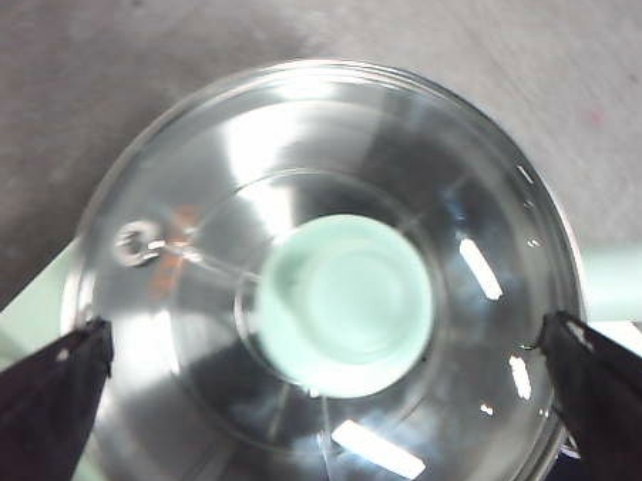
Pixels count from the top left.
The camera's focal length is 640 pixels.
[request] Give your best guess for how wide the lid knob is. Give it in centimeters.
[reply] 4.8
